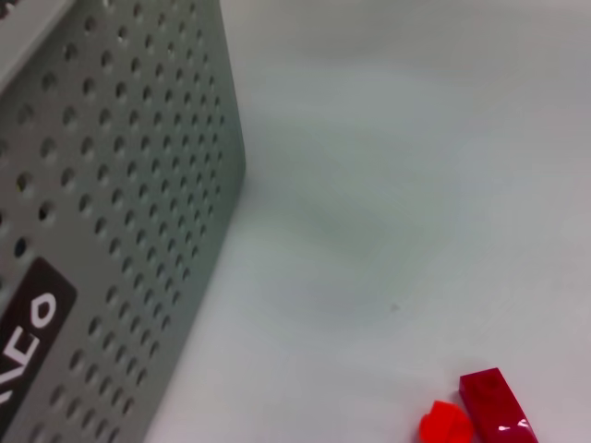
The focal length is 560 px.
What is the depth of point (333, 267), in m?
0.253
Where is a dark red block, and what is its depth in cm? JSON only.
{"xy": [499, 406], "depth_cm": 20.1}
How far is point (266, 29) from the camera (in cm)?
35.6
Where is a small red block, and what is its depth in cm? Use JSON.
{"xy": [445, 427], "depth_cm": 19.8}
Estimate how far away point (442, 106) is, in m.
0.304
